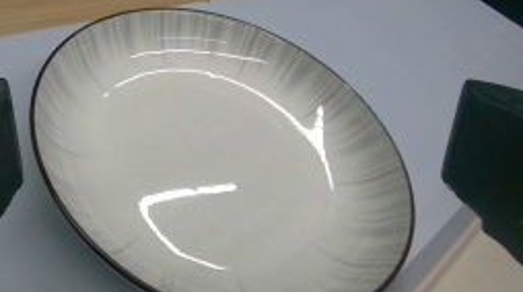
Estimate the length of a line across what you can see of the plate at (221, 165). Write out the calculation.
True size ≈ 17.3 cm
Opposite edges: (52, 55), (390, 280)
Size in pixels = √((390 − 52)² + (280 − 55)²) = 406 px
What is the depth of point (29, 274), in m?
0.165
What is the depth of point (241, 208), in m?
0.217
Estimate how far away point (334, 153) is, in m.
0.252
